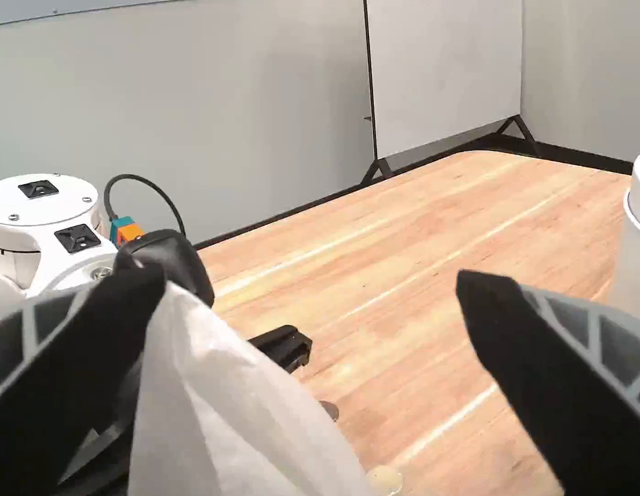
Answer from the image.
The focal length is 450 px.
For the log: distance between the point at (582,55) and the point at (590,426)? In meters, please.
2.99m

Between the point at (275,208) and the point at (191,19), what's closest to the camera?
The point at (191,19)

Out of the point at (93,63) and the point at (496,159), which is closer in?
The point at (496,159)

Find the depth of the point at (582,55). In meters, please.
2.37m

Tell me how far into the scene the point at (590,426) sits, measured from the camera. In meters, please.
0.07m

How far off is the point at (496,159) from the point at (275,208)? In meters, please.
1.45m

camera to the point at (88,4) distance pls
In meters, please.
1.48m

